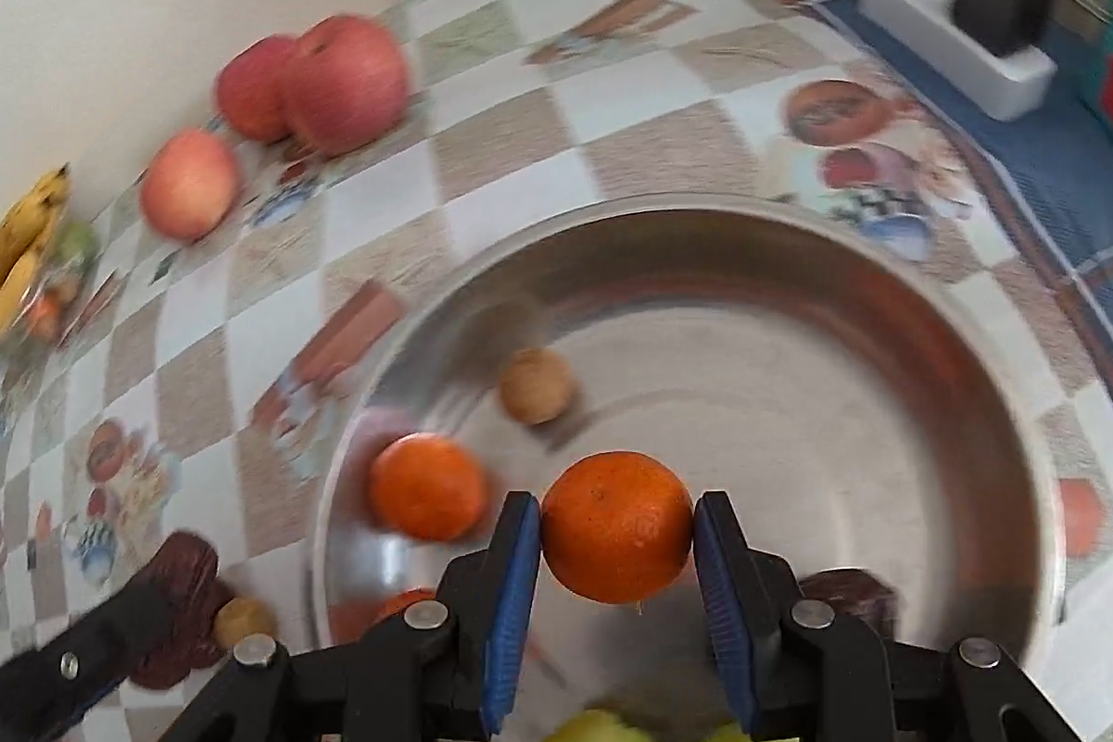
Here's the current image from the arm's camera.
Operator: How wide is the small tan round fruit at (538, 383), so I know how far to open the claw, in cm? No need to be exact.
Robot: 2 centimetres
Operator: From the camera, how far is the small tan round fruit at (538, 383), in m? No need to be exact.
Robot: 0.18 metres
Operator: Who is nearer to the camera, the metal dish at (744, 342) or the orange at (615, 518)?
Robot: the orange
